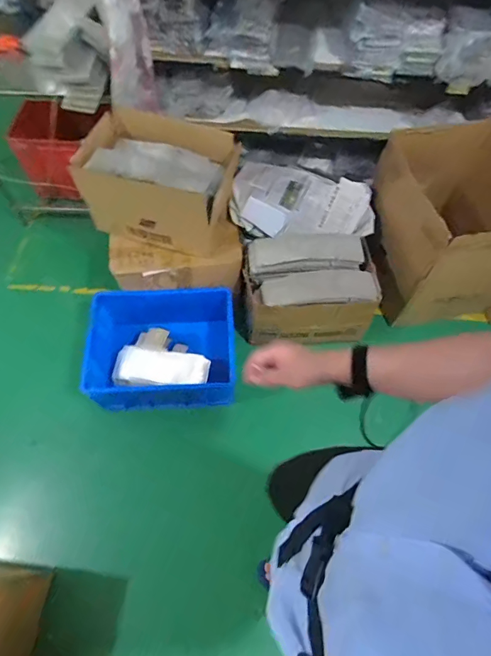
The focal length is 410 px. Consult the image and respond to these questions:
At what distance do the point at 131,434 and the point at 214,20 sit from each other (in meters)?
1.84

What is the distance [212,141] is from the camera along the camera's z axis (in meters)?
1.97

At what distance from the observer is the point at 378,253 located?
1953mm

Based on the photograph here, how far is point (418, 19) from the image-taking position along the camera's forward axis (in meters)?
1.66

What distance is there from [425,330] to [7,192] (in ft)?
7.54

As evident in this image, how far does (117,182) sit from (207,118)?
33.26 inches

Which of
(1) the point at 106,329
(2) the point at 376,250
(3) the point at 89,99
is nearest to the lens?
(3) the point at 89,99

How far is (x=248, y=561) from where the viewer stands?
141.4 centimetres

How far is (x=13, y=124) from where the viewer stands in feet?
6.16

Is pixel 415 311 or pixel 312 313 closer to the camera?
pixel 312 313

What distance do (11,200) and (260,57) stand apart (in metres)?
1.55

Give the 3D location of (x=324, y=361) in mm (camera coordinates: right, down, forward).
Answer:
(115, 49, 591)

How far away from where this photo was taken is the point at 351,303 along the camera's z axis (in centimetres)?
167.7

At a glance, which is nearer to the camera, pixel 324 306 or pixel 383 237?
pixel 324 306

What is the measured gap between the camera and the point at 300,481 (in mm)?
944

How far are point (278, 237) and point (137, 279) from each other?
0.62m

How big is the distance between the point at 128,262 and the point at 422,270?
1393mm

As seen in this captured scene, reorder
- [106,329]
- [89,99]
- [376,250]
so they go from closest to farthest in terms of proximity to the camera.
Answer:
1. [89,99]
2. [106,329]
3. [376,250]

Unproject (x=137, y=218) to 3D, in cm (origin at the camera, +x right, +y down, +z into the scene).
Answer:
(-40.7, -41.6, 153.4)

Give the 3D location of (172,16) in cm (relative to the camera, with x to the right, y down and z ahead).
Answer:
(-27.5, -117.4, 152.7)

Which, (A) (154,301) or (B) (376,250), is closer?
(A) (154,301)

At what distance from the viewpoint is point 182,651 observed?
130.8 centimetres

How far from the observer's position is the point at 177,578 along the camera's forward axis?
1418 millimetres
